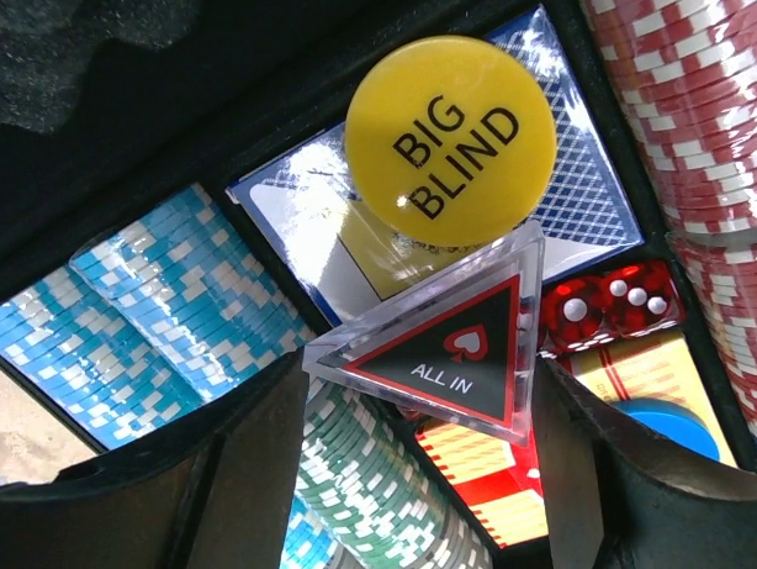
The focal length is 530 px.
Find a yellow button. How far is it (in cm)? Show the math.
Location: (449, 121)
Edge pixels: (345, 141), (555, 141)
Size in the image = 555 - 345 = 210 px
Physical size ≈ 4.9 cm
Depth = focal length · physical size / size in the image = 530 · 4.9 / 210 = 12.4 cm
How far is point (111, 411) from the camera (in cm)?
15.5
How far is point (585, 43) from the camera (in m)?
0.117
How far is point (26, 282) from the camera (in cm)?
14.4
